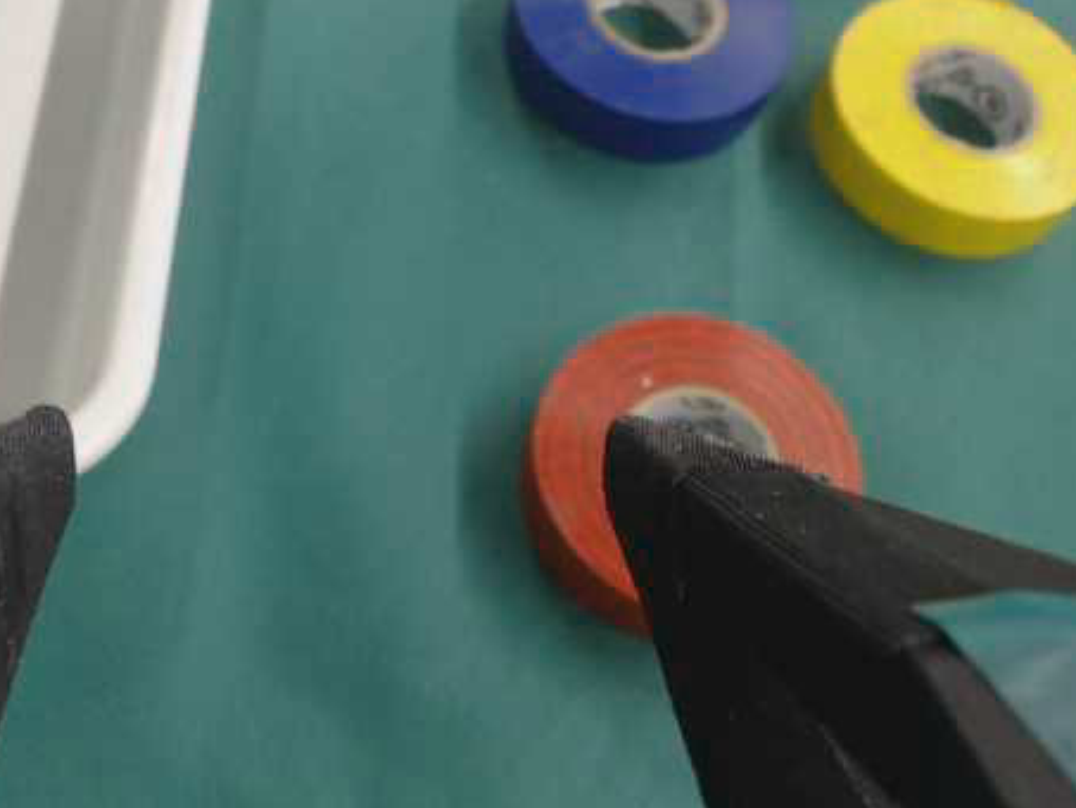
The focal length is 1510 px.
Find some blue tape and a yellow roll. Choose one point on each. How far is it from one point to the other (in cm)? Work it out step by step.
Blue tape: pixel (637, 105), depth: about 37.7 cm
Yellow roll: pixel (922, 51), depth: about 39.4 cm
Gap across the image: about 8.0 cm
Depth gap = 39.4 - 37.7 = 1.7 cm
Total distance = sqrt(gap across the image^2 + depth gap^2) = sqrt(8.0^2 + 1.7^2) = 8.2 cm
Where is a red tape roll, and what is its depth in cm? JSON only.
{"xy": [716, 374], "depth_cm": 34.5}
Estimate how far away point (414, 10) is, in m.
0.41
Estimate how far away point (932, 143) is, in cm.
38.0
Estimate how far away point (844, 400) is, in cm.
36.6
